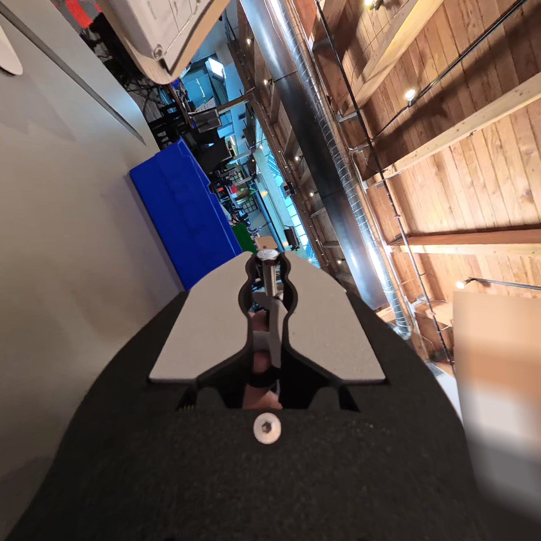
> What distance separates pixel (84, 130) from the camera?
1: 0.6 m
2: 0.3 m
2
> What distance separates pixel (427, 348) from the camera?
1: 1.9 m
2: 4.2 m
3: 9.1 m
2
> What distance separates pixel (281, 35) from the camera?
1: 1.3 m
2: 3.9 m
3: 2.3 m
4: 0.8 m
2
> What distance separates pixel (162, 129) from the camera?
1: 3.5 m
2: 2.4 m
1
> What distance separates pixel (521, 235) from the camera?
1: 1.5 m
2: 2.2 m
2
